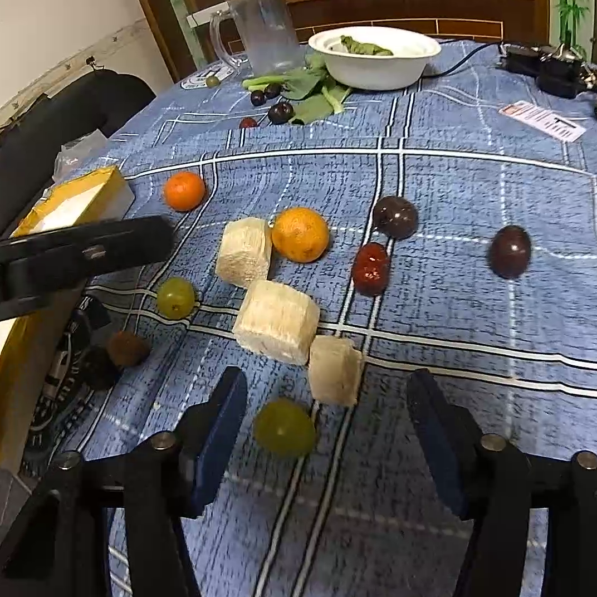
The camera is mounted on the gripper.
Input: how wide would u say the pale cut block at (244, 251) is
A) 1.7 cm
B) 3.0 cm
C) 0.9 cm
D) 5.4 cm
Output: B
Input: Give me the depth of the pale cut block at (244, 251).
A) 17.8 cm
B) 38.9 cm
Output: A
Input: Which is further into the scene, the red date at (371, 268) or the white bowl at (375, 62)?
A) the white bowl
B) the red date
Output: A
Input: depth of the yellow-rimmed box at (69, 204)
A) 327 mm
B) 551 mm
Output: A
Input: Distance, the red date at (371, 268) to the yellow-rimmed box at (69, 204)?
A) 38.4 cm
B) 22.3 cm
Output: A
